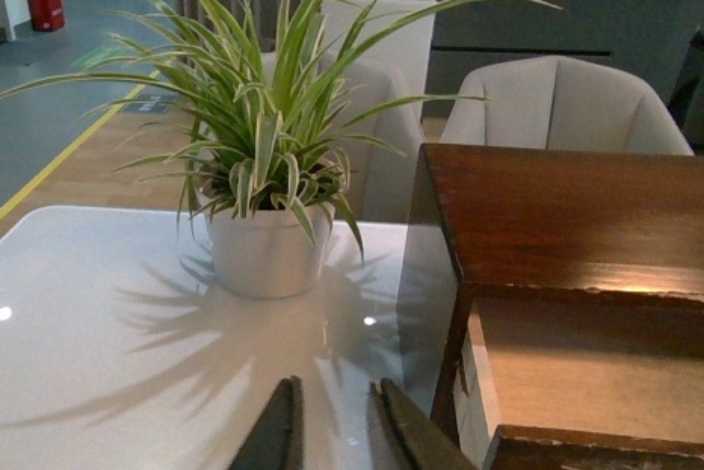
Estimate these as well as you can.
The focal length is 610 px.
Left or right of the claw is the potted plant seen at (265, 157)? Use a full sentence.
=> With respect to the fingers, the potted plant seen at (265, 157) is located on the left.
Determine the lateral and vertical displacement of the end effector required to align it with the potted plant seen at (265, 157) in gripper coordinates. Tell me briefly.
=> It's 16 mm to the left and 89 mm down.
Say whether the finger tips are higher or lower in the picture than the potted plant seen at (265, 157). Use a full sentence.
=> The finger tips are lower in the picture.
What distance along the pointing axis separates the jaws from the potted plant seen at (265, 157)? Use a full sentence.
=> The remaining forward travel before the fingers are even with the potted plant seen at (265, 157) is 377 mm.
